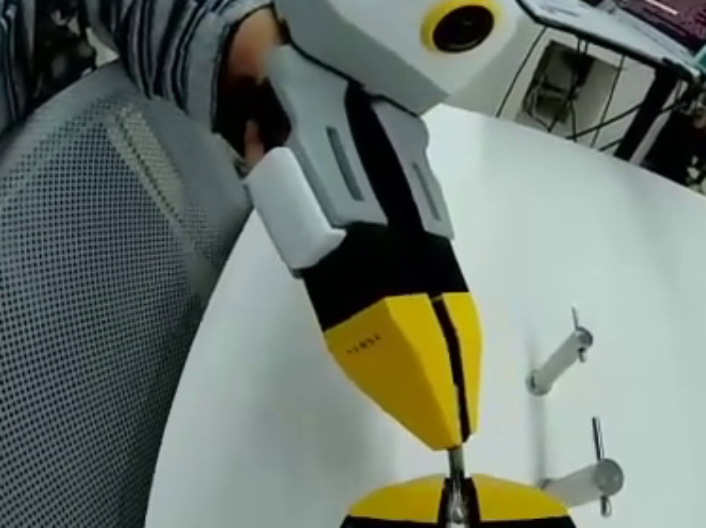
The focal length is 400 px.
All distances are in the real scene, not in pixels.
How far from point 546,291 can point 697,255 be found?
0.273 m

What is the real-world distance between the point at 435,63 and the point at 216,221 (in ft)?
0.779

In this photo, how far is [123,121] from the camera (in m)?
0.231

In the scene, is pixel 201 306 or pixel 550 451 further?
pixel 201 306

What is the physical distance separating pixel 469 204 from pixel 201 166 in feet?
0.785

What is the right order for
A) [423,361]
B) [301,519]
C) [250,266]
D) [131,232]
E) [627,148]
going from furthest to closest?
[627,148] → [250,266] → [131,232] → [301,519] → [423,361]

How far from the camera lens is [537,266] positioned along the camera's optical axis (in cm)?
31.2

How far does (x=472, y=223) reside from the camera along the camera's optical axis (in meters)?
0.340

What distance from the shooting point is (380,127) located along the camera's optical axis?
146 mm

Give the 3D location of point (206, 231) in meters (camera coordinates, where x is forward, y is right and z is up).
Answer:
(0.310, -0.120, 0.028)

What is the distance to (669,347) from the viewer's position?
0.264m

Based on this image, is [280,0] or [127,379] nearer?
[280,0]

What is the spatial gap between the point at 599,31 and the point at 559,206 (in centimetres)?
26.0

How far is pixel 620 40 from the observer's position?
0.371 m

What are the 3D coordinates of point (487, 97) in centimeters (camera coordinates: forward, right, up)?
(184.2, 65.0, 87.3)

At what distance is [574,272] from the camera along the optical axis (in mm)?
312

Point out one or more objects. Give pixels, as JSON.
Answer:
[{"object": "cotter pin", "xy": [455, 483]}]

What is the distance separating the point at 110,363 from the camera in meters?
0.215
